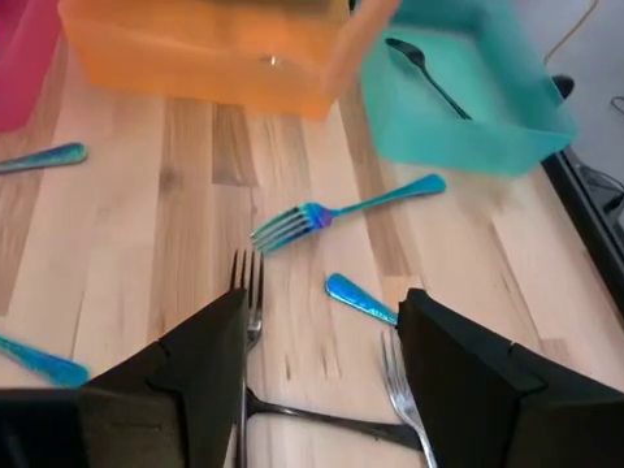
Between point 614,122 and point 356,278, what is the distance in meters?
2.837

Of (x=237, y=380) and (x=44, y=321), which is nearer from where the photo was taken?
(x=237, y=380)

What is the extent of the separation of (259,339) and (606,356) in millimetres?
290

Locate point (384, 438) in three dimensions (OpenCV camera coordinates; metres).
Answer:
(0.047, 0.134, 0.277)

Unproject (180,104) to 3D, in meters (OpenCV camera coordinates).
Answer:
(-0.125, -0.123, 0.390)

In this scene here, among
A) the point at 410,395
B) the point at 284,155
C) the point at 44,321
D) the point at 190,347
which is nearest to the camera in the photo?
the point at 190,347

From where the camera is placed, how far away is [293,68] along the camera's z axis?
37.7 centimetres

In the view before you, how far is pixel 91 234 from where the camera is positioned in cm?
29.7

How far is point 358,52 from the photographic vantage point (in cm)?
36.1

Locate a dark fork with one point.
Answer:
(255, 312)

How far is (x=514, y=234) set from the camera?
16.20 inches

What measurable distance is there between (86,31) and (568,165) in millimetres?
486

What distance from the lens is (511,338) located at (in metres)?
0.347

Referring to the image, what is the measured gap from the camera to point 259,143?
15.32 inches

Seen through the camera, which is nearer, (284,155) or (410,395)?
(410,395)

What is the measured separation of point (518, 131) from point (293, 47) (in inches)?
10.10

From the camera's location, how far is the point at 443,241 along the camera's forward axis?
384mm

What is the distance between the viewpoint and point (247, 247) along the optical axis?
0.327 metres
